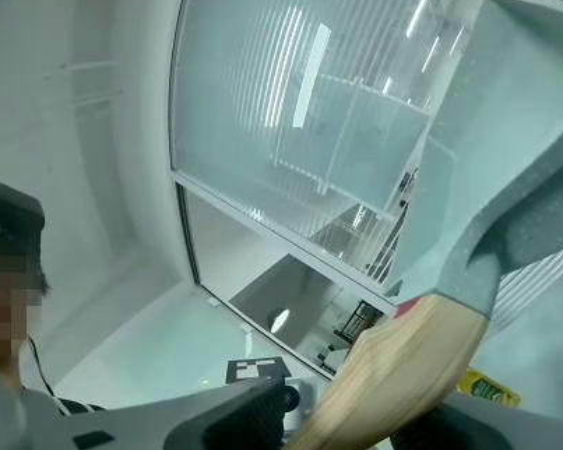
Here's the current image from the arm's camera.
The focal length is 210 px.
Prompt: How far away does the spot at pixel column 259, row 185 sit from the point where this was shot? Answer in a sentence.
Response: The spot at pixel column 259, row 185 sits about 0.865 meters away.

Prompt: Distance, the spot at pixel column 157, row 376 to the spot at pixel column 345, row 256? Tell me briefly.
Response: roughly 1.409 meters

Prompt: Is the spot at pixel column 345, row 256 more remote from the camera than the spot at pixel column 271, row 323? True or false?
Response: False.

